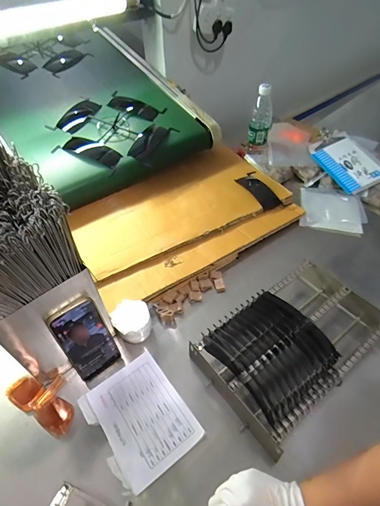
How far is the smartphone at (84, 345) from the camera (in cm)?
52.1
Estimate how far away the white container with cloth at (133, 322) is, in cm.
60.1
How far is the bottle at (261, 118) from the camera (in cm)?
94.4
